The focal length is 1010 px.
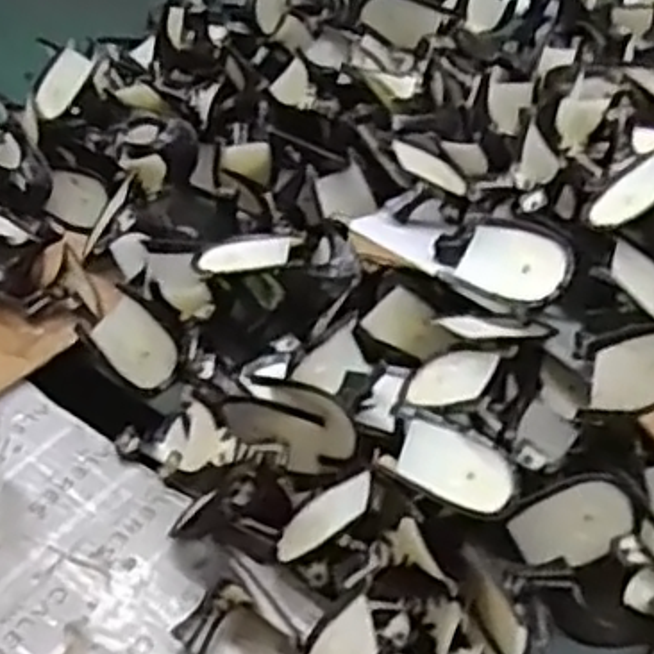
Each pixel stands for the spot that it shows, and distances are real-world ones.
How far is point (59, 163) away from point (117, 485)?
1.002 feet

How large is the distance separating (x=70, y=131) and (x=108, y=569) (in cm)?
38.2

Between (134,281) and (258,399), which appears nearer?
(258,399)

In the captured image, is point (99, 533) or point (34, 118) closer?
point (99, 533)

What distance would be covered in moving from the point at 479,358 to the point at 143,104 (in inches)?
14.83

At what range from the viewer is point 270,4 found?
0.85m

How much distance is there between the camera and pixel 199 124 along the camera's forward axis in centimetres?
79.6

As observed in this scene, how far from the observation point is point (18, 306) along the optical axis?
2.271 feet

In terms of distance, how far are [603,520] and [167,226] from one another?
1.087 feet

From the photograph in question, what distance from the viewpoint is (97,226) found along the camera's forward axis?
74.1 cm

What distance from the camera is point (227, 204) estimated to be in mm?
756

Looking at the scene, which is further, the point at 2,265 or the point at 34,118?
the point at 34,118

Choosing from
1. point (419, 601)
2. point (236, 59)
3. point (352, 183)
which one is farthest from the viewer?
point (236, 59)

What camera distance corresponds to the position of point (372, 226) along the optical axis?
2.301 ft

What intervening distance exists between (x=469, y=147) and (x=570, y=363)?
0.19 meters

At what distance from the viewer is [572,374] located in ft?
1.93

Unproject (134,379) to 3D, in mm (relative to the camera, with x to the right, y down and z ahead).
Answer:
(-124, 34, 650)

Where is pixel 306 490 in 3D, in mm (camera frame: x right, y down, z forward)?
(-12, 88, 555)

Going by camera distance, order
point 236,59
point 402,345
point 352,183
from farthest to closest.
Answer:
point 236,59 > point 352,183 > point 402,345

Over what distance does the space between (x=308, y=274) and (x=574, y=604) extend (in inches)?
10.10

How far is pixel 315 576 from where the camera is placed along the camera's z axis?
52.3 cm

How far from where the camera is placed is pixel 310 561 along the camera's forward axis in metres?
0.52

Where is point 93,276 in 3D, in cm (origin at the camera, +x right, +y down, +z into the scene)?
(-16.6, -3.6, 71.3)
